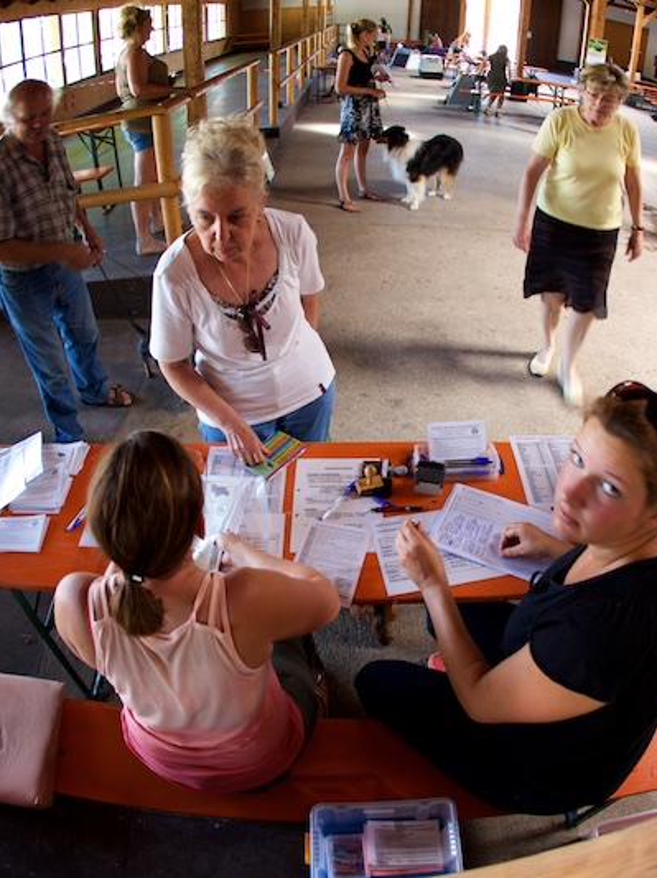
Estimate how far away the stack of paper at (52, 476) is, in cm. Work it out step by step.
Edges: (10, 511), (87, 444)
Actual size ~ 31.0 cm
Size in pixels = sqrt((87 - 10)**2 + (511 - 444)**2) = 102 px
Focal length ~ 770 px
Distance = focal length * actual size / size in pixels = 770 * 31.0 / 102 = 234.0 cm
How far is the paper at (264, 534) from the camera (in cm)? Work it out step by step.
Edges: (236, 533), (285, 533)
Actual size ~ 13.6 cm
Size in pixels = 285 - 236 = 49 px
Distance = focal length * actual size / size in pixels = 770 * 13.6 / 49 = 213.7 cm
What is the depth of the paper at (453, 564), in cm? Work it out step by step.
Edges: (380, 574), (500, 574)
Actual size ~ 32.3 cm
Size in pixels = 500 - 380 = 120 px
Distance = focal length * actual size / size in pixels = 770 * 32.3 / 120 = 207.3 cm
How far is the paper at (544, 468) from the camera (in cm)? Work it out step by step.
Edges: (542, 435), (542, 509)
Actual size ~ 23.7 cm
Size in pixels = 509 - 435 = 74 px
Distance = focal length * actual size / size in pixels = 770 * 23.7 / 74 = 246.6 cm
